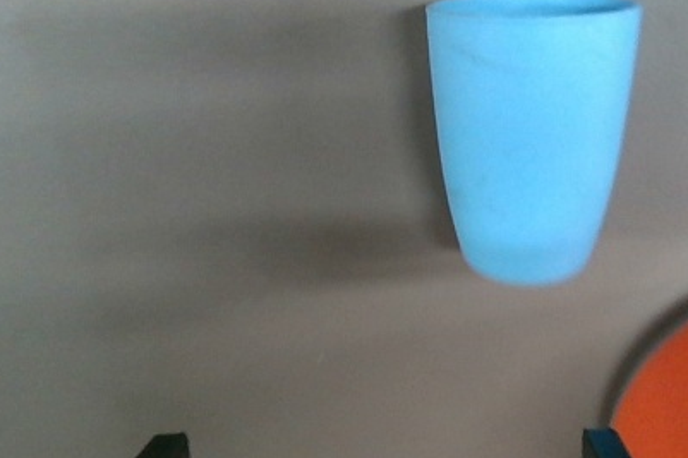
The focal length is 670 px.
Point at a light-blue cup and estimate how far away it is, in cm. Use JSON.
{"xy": [532, 67], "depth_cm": 21.5}
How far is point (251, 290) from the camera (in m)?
0.318
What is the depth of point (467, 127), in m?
0.234
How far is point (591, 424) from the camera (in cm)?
34.1
